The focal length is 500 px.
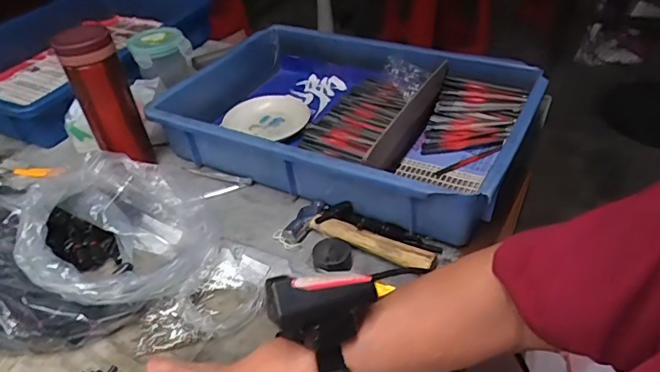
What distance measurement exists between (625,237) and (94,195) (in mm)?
494

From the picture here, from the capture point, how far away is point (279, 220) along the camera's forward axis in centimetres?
55.6

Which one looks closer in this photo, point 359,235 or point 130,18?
point 359,235

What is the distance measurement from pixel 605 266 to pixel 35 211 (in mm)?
465

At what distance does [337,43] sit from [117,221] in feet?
1.376

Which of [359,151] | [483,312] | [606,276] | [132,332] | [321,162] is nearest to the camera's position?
[606,276]

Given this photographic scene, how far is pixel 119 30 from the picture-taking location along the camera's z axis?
3.364 feet

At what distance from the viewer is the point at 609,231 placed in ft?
0.902

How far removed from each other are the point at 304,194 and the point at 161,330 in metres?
0.214

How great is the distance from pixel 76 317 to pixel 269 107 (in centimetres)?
39.6

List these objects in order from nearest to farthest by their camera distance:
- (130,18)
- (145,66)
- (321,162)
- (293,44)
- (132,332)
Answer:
1. (132,332)
2. (321,162)
3. (145,66)
4. (293,44)
5. (130,18)

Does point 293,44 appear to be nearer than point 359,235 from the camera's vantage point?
No

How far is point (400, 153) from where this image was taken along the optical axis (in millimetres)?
632

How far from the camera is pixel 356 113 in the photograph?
2.215 ft

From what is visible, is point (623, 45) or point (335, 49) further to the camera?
point (623, 45)

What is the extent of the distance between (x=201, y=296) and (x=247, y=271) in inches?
1.96

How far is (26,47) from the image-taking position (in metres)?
1.078

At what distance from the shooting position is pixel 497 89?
65.4cm

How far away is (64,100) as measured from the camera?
0.660m

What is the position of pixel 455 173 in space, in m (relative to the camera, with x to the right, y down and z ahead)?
(0.149, -0.014, 0.593)

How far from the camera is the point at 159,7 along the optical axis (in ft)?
3.479

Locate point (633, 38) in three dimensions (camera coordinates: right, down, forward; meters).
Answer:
(1.226, -0.597, 2.006)

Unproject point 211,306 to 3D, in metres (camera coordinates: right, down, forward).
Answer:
(-0.113, 0.115, 0.473)
